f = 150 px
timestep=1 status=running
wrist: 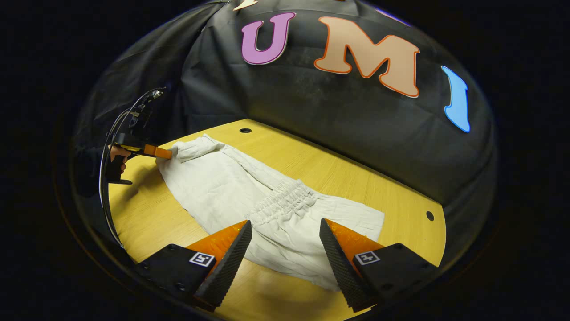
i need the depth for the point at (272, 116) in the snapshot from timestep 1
0.578 metres.
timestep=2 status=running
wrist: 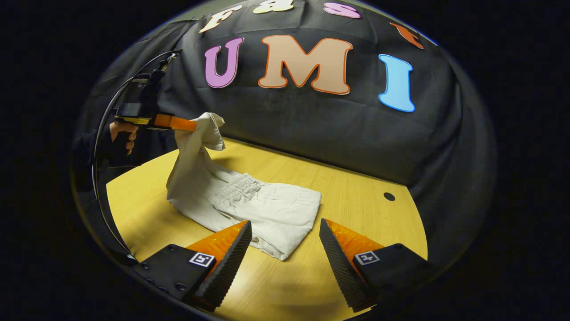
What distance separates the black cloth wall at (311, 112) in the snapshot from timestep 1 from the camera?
0.477 metres.
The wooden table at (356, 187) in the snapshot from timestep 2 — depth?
0.472 metres.
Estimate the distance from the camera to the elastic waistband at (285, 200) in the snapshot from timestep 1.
0.255 metres.
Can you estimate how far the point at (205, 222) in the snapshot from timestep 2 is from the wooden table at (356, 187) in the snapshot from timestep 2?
0.492 metres.
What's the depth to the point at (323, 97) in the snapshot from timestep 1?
0.420 metres.
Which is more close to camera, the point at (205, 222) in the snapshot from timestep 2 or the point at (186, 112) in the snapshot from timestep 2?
The point at (205, 222) in the snapshot from timestep 2.
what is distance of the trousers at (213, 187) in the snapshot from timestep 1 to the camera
0.298 metres.
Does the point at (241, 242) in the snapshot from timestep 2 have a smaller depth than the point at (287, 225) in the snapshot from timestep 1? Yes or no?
Yes.
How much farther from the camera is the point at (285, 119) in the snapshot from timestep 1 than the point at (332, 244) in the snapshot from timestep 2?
0.461 metres.
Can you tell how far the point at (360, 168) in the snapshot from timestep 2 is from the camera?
0.551 metres.
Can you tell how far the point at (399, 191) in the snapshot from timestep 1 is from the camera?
0.378 metres.
